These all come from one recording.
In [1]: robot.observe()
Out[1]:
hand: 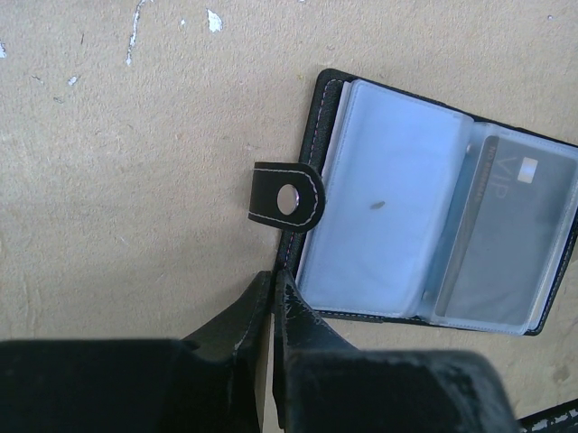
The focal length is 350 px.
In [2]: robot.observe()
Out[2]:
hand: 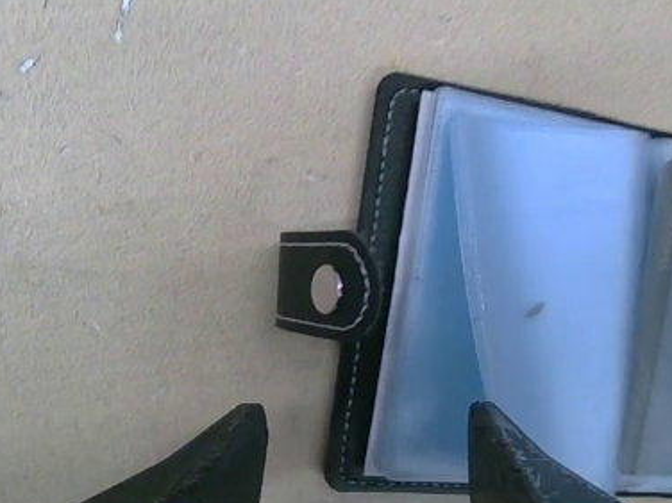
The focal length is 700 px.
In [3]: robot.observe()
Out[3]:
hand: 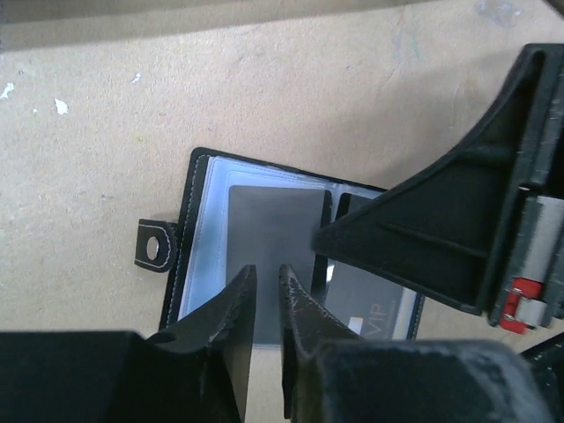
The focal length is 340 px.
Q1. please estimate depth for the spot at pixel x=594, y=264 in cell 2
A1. I'd estimate 174 mm.

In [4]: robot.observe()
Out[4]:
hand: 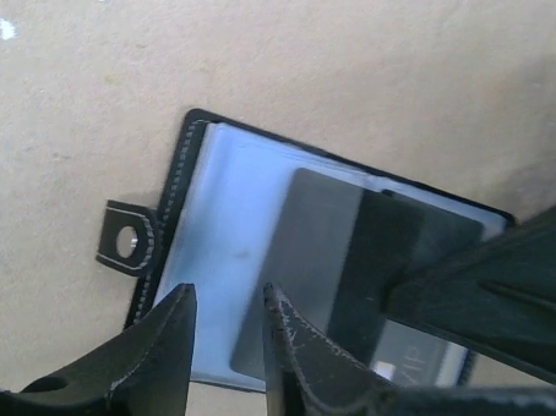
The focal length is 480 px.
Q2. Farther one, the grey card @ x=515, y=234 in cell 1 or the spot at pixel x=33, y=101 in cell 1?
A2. It's the grey card @ x=515, y=234 in cell 1.

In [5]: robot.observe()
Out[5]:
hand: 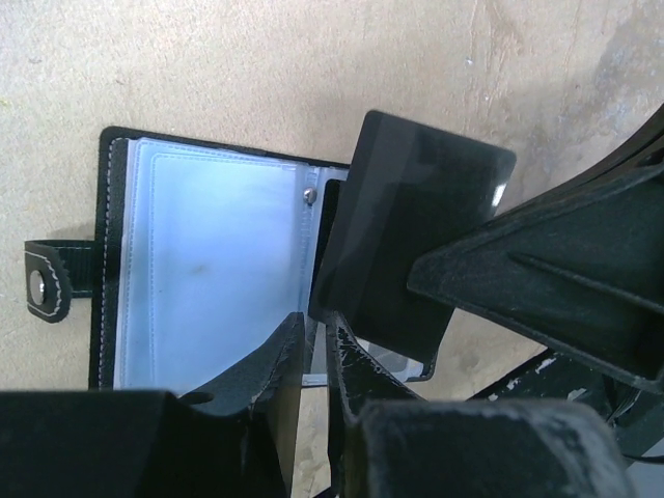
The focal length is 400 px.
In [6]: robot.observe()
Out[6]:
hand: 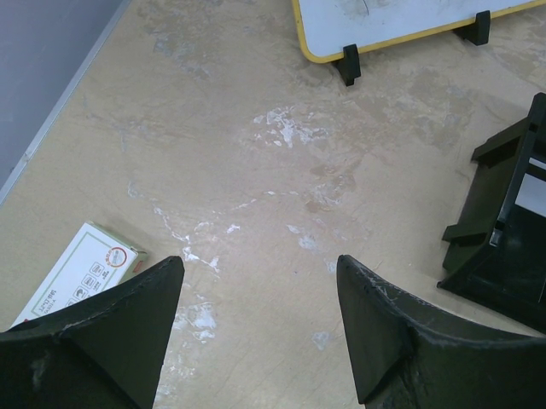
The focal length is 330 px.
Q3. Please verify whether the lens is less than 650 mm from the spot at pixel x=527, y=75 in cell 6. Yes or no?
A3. yes

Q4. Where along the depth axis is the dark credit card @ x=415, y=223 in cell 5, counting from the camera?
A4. The depth is 147 mm.

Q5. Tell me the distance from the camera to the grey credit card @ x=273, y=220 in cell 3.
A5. Looks like 186 mm.

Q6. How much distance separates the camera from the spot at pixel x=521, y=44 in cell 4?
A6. 220 mm or so.

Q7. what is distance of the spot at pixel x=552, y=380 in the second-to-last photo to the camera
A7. 256 mm or so.

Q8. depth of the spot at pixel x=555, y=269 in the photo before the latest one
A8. Roughly 125 mm.

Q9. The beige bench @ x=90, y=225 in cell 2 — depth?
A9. The camera is 161 mm from the beige bench @ x=90, y=225 in cell 2.

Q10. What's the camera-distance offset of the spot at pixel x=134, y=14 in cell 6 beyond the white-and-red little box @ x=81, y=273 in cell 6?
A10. Around 84 mm deeper.

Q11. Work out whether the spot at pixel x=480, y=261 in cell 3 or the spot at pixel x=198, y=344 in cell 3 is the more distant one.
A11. The spot at pixel x=480, y=261 in cell 3 is more distant.

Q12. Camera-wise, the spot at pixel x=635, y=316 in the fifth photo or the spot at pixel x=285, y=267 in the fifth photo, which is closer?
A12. The spot at pixel x=635, y=316 in the fifth photo is closest.

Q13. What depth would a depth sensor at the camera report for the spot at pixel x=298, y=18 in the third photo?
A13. The spot at pixel x=298, y=18 in the third photo sits about 189 mm away.

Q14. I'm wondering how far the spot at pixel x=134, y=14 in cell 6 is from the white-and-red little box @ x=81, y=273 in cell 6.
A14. 283 mm

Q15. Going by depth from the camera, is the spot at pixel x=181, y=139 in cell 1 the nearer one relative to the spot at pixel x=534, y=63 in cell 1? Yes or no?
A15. yes

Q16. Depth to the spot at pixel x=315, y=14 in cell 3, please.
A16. That's 191 mm.

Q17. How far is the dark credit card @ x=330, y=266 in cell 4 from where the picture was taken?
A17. Roughly 194 mm from the viewpoint.

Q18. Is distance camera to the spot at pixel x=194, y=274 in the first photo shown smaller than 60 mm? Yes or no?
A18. no

